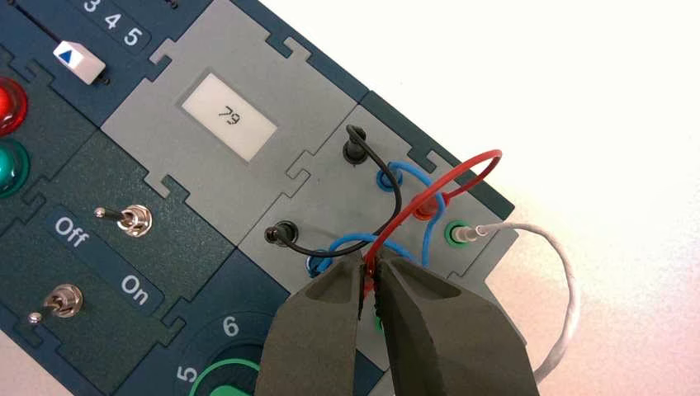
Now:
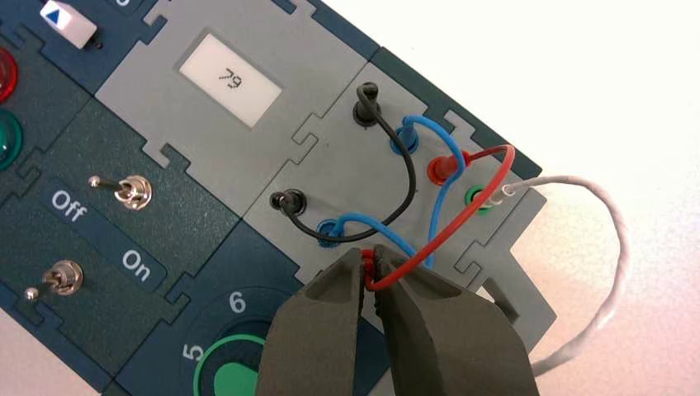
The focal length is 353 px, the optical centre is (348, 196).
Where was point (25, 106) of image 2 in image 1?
[33, 136]
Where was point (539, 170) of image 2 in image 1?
[511, 207]
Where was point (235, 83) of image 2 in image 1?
[234, 120]
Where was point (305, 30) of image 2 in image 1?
[300, 73]
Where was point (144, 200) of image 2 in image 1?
[144, 228]
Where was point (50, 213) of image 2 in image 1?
[54, 238]
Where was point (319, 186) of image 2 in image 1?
[310, 219]
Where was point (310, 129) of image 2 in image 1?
[303, 165]
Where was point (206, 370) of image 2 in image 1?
[200, 391]
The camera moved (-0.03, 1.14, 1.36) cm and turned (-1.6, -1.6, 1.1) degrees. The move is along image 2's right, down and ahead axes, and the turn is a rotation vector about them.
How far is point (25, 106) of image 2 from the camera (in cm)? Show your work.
In image 1: (33, 136)
Lens distortion: small
Corrected for the turn = (33, 136) rotated by (1.6, 1.6, -1.1) degrees = (48, 133)
Shift in y = 133 - 106 = 27 px
Pixels from centre = 133 - 196 = -63 px
Depth = (focal length * move down - pixels from centre * move ahead) / shift = (353 * 1.14 - (-63) * 1.36) / 27 = (402.42 - (-85.68)) / 27 = 488.1 / 27 = 18.1 cm
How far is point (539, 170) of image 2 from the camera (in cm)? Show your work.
In image 1: (511, 207)
Lens distortion: small
Corrected for the turn = (511, 207) rotated by (1.6, 1.6, -1.1) degrees = (523, 194)
Shift in y = 194 - 170 = 24 px
Pixels from centre = 194 - 196 = -2 px
Depth = (focal length * move down - pixels from centre * move ahead) / shift = (353 * 1.14 - (-2) * 1.36) / 24 = (402.42 - (-2.72)) / 24 = 405.14 / 24 = 16.9 cm
